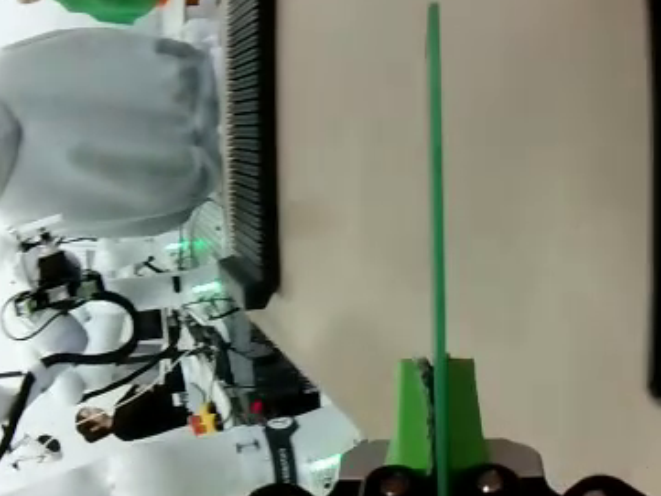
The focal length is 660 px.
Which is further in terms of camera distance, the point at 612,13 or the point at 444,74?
the point at 444,74

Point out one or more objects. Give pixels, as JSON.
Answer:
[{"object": "PCB", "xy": [434, 207]}]

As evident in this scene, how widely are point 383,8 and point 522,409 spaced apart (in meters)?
0.311

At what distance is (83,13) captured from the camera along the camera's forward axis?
14.611 ft

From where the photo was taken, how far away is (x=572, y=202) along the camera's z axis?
30.4 centimetres

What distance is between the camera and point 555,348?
0.326m

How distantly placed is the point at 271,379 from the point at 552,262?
1952 millimetres

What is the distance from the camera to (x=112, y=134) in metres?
1.370

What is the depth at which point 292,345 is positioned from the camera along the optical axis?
0.803 m

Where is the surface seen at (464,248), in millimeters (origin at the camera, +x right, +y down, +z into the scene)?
(83, 0, 406)

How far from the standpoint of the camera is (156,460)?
901 millimetres

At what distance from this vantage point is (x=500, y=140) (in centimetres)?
35.8

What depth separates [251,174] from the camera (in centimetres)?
81.1

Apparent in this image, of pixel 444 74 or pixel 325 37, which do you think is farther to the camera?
pixel 325 37

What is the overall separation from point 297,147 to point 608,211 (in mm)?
465

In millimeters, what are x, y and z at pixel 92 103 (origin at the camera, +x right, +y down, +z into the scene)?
(-521, -305, 1345)

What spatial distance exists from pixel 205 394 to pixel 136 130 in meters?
1.322

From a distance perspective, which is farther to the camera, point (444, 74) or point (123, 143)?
point (123, 143)
